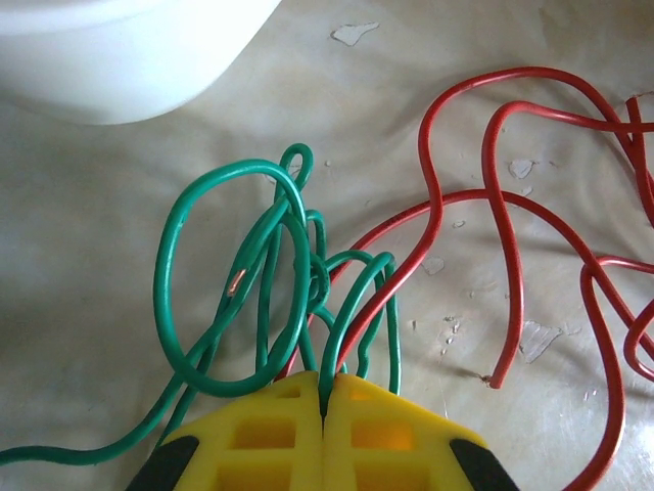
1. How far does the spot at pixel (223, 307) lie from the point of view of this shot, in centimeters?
10.2 cm.
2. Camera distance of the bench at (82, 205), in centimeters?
10.8 cm.
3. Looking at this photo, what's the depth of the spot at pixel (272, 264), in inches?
4.4 in.
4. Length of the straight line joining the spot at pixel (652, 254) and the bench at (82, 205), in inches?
7.4 in.
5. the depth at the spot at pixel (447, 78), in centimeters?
13.4 cm.
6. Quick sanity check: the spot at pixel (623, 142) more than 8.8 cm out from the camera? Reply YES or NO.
YES.
